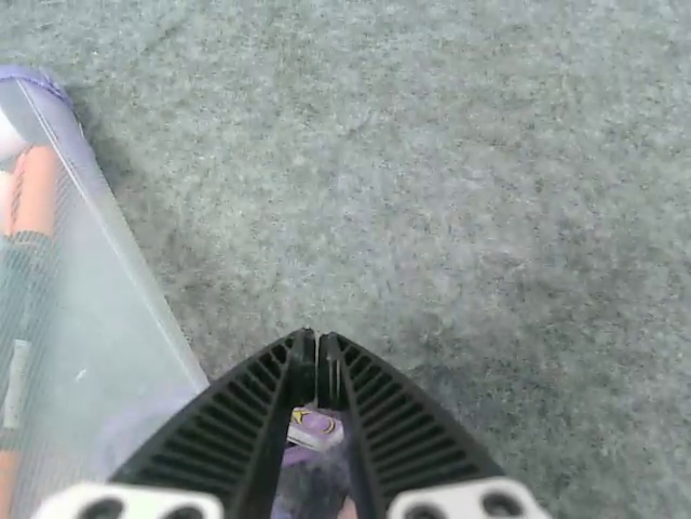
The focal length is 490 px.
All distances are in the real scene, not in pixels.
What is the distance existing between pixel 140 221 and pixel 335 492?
127mm

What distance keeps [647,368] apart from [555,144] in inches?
3.98

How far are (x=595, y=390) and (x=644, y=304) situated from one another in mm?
41

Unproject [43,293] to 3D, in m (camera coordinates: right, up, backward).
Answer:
(-0.116, -0.012, -0.182)

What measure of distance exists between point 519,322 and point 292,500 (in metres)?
0.100

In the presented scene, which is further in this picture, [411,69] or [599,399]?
[411,69]

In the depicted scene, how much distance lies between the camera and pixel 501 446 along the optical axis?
0.162 metres

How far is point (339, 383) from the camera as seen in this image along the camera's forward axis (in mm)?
114

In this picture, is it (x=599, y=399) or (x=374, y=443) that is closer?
(x=374, y=443)

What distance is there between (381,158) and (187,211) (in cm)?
8.5

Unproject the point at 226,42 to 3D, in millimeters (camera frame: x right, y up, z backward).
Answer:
(-65, 108, -243)

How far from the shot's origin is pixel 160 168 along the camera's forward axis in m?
0.209

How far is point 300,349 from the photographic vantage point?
0.120m

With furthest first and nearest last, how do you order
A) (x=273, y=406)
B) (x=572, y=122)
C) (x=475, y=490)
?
(x=572, y=122), (x=273, y=406), (x=475, y=490)

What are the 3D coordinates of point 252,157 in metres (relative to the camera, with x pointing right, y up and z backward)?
(-0.045, 0.045, -0.213)

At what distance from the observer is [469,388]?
17.0 centimetres

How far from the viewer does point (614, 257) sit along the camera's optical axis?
0.193 meters

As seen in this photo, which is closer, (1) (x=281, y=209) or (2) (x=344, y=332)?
(2) (x=344, y=332)

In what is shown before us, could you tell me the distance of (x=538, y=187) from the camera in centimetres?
20.7

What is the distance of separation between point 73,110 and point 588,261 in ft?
0.762

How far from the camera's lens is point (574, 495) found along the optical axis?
155 mm

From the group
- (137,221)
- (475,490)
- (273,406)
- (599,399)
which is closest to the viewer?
(475,490)

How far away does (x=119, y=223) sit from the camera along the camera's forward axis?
195 millimetres
